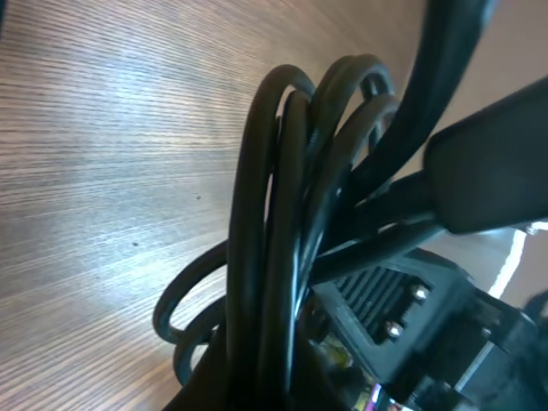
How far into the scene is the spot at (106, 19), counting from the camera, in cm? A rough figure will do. It's about 19cm away.
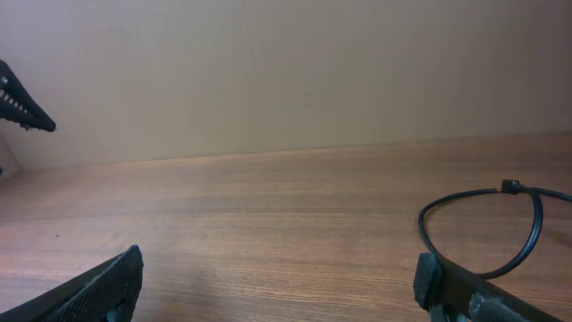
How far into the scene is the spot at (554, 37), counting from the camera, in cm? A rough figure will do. It's about 46cm away.
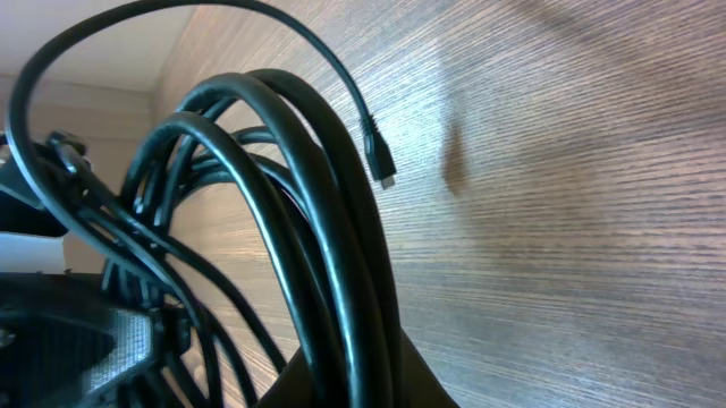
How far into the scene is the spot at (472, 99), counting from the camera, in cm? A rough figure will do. It's about 21cm away.
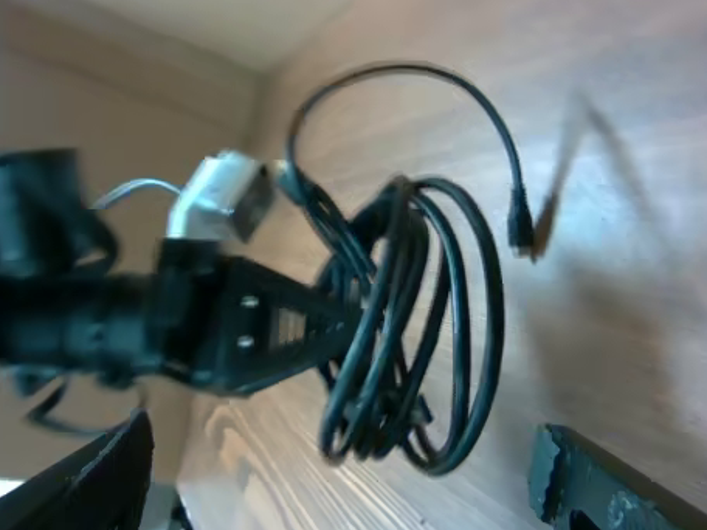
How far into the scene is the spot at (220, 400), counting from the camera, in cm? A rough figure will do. It's about 79cm away.
